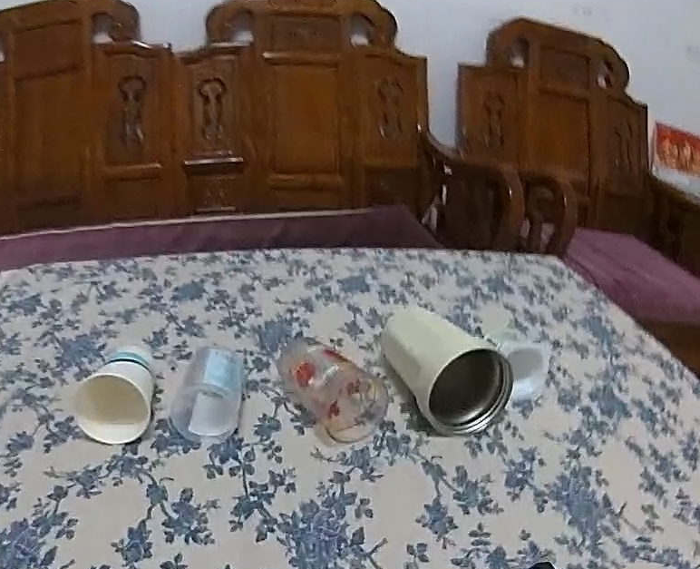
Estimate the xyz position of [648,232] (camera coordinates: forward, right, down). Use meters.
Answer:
(1.695, 1.002, -0.223)

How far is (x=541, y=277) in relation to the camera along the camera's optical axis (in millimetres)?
921

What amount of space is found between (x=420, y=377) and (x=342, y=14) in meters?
1.301

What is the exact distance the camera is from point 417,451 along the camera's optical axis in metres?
0.478

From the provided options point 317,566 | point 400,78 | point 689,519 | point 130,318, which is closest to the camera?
point 317,566

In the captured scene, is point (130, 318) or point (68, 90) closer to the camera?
point (130, 318)

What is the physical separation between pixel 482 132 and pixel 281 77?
605mm

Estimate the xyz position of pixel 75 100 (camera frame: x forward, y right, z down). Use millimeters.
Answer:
(1367, -729, -551)

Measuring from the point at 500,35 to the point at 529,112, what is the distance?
10.08 inches

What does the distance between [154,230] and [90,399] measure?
3.156ft

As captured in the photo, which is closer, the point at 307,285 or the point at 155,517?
the point at 155,517

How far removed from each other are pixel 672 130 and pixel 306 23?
127.6 centimetres

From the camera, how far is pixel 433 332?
522 mm

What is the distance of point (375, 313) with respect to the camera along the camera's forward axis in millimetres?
727

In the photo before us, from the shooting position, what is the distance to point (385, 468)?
454 mm

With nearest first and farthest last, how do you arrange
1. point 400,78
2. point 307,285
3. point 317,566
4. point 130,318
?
point 317,566, point 130,318, point 307,285, point 400,78

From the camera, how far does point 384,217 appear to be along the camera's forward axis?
1.481 meters

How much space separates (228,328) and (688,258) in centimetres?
146.9

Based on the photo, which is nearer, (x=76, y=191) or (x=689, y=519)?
(x=689, y=519)

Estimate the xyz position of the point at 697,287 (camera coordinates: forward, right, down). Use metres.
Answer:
(1.300, 0.934, -0.047)

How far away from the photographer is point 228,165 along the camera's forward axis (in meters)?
1.486

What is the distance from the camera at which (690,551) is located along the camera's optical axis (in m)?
0.378

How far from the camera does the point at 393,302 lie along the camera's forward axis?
0.763 metres
